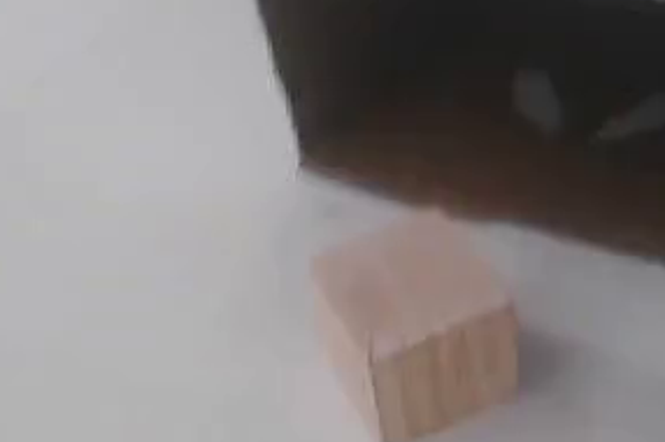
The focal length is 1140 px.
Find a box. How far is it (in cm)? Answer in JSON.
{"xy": [570, 5], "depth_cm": 42.2}
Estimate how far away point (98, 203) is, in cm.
58.0
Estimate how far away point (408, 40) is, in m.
0.544
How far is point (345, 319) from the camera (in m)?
0.424
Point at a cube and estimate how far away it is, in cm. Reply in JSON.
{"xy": [415, 308], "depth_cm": 42.2}
